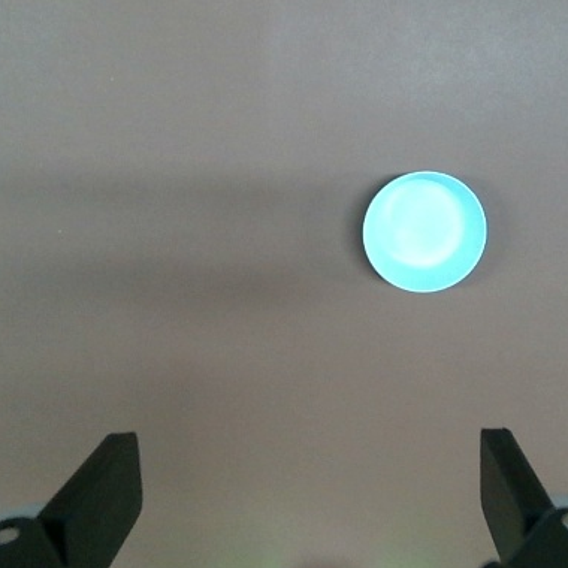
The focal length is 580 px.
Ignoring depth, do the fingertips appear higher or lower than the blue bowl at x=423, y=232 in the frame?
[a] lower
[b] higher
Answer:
a
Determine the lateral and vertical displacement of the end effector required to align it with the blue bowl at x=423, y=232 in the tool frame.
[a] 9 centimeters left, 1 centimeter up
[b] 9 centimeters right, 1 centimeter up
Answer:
b
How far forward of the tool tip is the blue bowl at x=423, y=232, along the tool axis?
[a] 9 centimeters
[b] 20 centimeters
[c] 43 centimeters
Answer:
c
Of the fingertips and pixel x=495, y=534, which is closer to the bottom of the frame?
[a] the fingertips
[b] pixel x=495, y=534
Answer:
b
